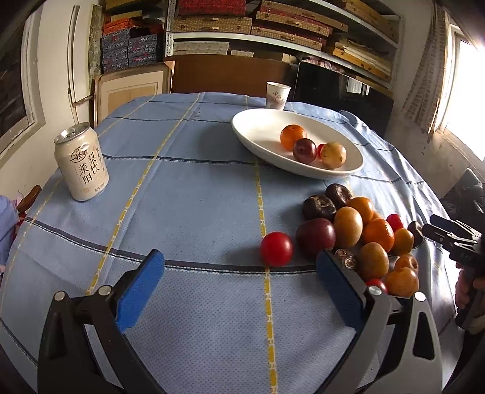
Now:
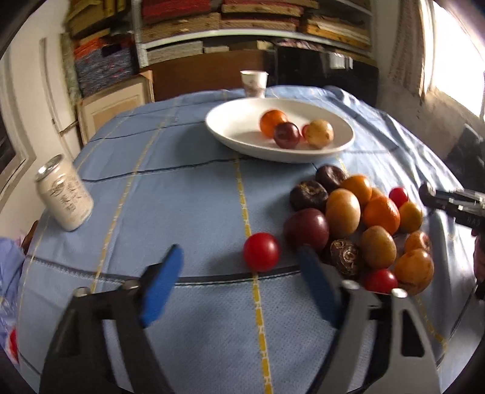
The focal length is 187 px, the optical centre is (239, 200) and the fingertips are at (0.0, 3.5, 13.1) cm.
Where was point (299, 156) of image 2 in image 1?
[314, 172]
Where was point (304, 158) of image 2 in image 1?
[318, 174]
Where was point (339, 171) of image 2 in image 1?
[347, 192]
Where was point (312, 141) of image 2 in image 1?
[327, 161]
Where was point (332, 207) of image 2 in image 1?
[340, 220]
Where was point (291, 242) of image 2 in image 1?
[301, 245]
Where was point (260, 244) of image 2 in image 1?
[277, 242]
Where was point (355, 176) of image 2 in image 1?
[361, 197]
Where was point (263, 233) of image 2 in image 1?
[280, 233]
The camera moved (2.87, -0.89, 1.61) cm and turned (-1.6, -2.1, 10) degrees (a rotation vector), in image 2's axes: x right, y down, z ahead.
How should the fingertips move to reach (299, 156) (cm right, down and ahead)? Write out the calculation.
Same point in image 1: (314, 172)
Lens distortion: too large to triangulate
Depth ≈ 20.9 cm
Right of the camera ≈ 7.1 cm
Down from the camera ≈ -5.1 cm
Offset = (right, down, depth) − fingertips = (7.1, -5.1, 20.9) − (0.0, 3.5, 13.1) = (7.1, -8.6, 7.8) cm
Between the fingers? no
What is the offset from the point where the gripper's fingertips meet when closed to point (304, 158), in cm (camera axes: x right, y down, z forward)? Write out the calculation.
Same point in image 1: (318, 174)
Lens distortion: too large to triangulate
Depth ≈ 21.1 cm
Right of the camera ≈ 7.8 cm
Down from the camera ≈ -5.0 cm
Offset = (right, down, depth) − fingertips = (7.8, -5.0, 21.1) − (0.0, 3.5, 13.1) = (7.8, -8.5, 8.0) cm
Between the fingers? no
